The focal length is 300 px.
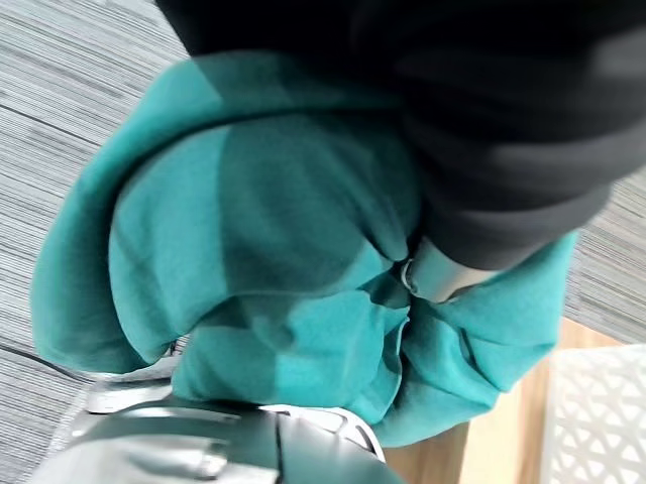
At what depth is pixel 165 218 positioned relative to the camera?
0.073 m

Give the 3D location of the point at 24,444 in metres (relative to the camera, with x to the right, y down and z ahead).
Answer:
(-0.465, 0.293, 0.453)

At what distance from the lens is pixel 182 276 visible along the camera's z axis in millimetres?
77

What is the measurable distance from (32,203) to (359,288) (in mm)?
675

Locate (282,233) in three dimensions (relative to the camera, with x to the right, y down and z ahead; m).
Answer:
(-0.012, -0.004, 0.074)

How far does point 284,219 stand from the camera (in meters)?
0.074

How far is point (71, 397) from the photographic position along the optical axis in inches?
19.06

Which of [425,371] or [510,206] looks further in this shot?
[425,371]

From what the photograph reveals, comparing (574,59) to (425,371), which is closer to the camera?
(574,59)

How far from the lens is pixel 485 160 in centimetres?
5.5

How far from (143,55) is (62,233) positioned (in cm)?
70.2

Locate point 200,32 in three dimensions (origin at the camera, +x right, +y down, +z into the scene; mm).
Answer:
(-30, -50, 69)

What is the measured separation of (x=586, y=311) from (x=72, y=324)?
0.885 metres

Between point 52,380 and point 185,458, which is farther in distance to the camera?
point 52,380

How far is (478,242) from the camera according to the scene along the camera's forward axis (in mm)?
70

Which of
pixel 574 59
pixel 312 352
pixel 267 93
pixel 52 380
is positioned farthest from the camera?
pixel 52 380

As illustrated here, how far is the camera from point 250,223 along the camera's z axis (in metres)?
0.074

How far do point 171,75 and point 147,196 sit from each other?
27 mm

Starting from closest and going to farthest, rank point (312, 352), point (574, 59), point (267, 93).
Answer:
point (574, 59) < point (267, 93) < point (312, 352)

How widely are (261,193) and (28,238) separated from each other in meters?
0.651

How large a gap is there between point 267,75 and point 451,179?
44mm

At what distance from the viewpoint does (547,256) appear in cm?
8.5

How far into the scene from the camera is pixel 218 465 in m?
0.073
